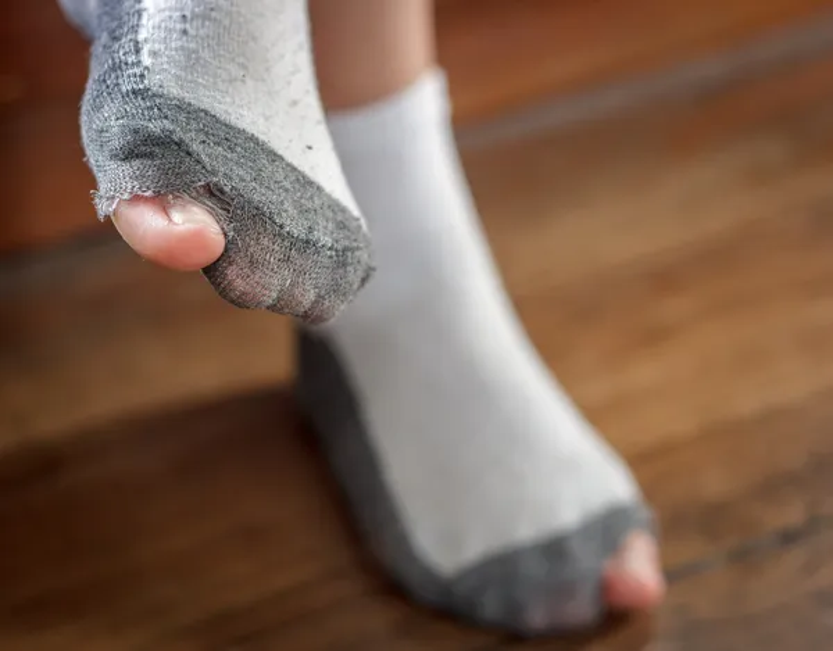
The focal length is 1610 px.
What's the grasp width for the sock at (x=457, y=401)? It measures about 8.5 centimeters.
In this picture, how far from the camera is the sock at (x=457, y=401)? Maybe 59.1 centimeters.
